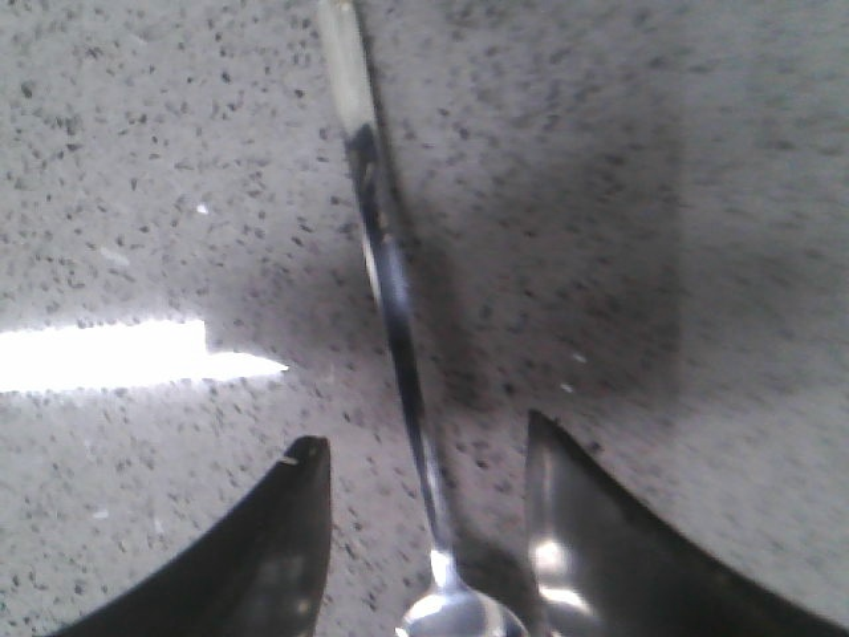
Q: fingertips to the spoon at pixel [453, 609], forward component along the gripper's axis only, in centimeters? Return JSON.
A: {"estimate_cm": 3.9}
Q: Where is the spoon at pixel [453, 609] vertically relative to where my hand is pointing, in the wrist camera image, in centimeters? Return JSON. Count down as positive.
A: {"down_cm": 6.8}
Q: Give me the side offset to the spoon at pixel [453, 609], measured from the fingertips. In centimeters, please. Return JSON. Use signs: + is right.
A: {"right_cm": 0.5}
